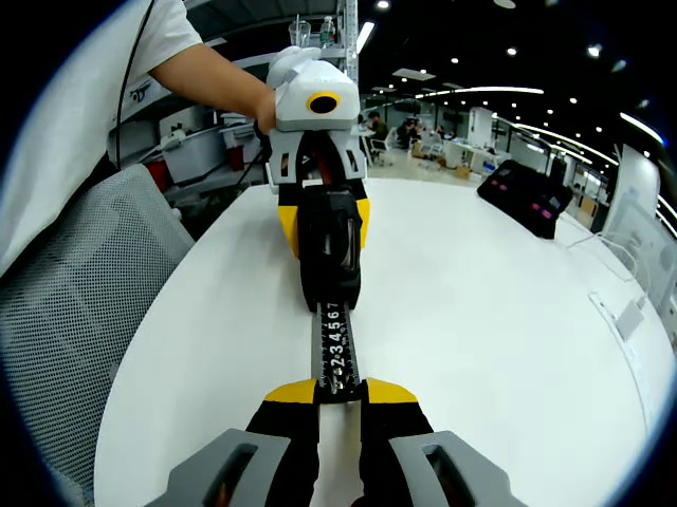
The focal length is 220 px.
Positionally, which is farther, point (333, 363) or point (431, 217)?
point (431, 217)

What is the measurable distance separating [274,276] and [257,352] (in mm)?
92

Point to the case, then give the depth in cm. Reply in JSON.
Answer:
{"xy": [332, 245], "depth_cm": 16.0}

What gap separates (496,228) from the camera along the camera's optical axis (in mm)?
315

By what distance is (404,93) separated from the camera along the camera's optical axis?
4.369 m

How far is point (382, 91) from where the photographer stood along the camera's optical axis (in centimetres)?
443.8

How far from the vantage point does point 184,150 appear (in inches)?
35.90

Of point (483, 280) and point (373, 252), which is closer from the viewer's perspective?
point (483, 280)

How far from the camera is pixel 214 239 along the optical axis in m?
0.292

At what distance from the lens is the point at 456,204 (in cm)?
39.8

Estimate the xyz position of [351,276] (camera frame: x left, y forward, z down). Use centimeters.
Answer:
(-0.8, 16.9, 0.6)

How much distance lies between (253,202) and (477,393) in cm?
44.9

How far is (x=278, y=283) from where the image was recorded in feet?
0.695

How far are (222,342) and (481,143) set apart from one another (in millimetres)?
5838

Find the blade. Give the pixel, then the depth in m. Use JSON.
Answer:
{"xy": [334, 349], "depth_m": 0.135}

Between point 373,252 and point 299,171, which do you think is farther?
point 373,252

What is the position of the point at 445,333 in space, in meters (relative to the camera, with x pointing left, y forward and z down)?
(-0.081, 0.154, 0.050)

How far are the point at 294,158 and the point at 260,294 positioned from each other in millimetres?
130

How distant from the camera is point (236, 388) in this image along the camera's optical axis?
0.396 ft
